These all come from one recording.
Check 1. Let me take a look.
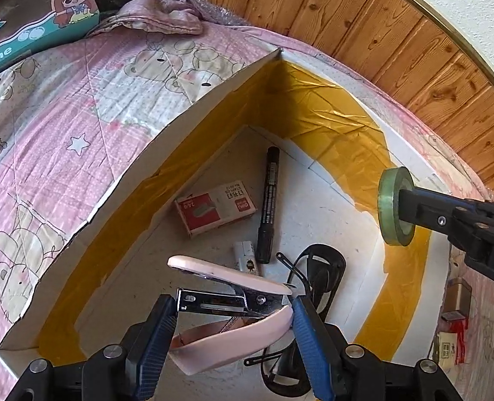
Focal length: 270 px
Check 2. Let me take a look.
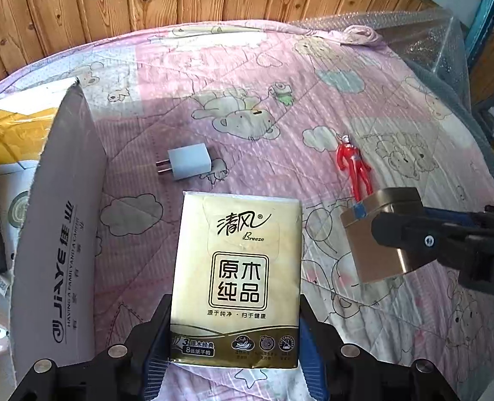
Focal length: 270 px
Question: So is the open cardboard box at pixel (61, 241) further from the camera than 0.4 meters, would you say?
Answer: no

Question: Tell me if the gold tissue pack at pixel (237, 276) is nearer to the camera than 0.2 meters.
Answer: yes

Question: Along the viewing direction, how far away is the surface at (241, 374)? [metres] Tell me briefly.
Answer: Depth: 0.194 meters.

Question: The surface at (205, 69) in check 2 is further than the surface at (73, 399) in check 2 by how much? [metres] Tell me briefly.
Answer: About 0.334 meters further away.

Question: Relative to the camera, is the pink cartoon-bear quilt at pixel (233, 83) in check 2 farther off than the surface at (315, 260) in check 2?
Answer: yes

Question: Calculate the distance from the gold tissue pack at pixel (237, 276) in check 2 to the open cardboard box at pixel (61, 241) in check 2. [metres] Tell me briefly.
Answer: I get 0.138 meters.

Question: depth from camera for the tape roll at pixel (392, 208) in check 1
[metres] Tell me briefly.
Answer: Roughly 0.125 meters.

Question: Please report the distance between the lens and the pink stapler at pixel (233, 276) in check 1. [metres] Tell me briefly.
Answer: Around 0.109 meters.

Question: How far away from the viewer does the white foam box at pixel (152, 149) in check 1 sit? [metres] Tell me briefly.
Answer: 0.142 meters.

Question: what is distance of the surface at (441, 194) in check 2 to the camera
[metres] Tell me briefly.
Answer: It's about 0.346 meters away.

